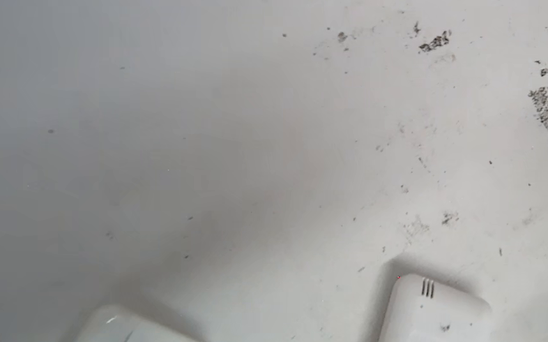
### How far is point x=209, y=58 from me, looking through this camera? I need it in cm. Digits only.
26.8

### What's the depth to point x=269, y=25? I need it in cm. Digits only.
27.5

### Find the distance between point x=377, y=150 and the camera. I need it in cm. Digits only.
24.7

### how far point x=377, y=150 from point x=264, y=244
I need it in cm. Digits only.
8.0

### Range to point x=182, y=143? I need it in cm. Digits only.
25.1

